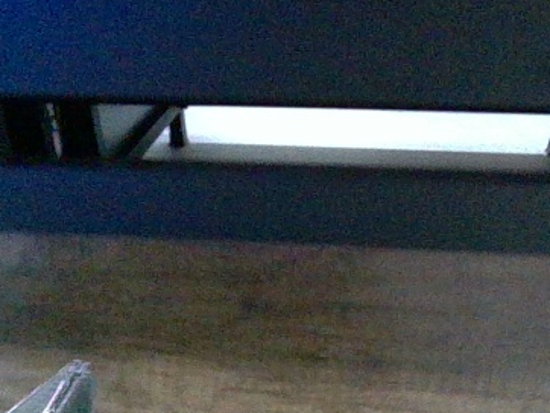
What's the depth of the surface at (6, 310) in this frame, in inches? Somewhere near 10.0 inches.
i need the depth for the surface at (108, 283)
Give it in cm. 24.2 centimeters or so.
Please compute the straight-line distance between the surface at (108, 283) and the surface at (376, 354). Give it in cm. About 11.1 centimeters apart.
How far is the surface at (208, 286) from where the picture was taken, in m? Around 0.238 meters.
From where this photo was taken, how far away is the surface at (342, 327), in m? 0.236 meters or so.
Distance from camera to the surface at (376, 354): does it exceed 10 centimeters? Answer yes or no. yes
